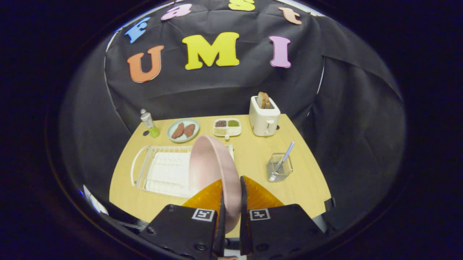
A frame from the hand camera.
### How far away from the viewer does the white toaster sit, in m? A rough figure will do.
Approx. 0.54 m

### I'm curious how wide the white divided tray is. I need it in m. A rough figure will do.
Approx. 0.17 m

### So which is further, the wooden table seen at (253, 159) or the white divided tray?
The white divided tray

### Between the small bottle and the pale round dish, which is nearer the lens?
The small bottle

